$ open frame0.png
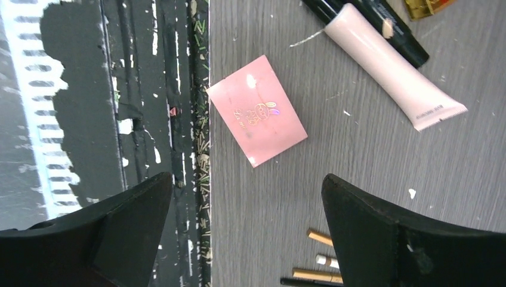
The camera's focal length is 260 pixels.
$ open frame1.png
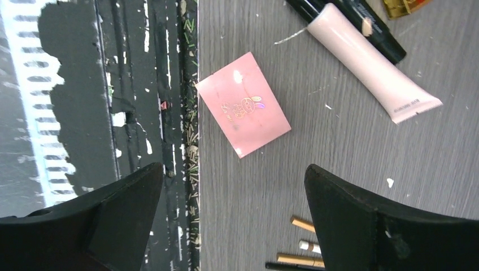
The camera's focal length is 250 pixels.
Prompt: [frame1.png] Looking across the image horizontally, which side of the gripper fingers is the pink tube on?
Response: right

